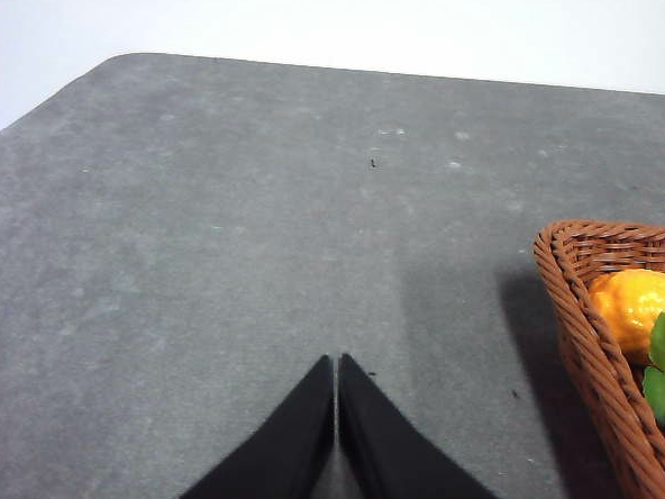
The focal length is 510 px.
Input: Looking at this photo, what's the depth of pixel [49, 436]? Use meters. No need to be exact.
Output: approximately 0.23 meters
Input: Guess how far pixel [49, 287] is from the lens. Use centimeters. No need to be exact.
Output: approximately 31 centimeters
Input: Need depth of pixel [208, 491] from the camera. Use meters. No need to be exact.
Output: approximately 0.07 meters
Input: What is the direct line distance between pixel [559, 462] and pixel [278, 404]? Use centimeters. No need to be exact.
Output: approximately 14 centimeters
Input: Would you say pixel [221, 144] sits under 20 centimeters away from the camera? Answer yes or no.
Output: no
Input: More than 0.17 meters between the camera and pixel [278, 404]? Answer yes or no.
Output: yes
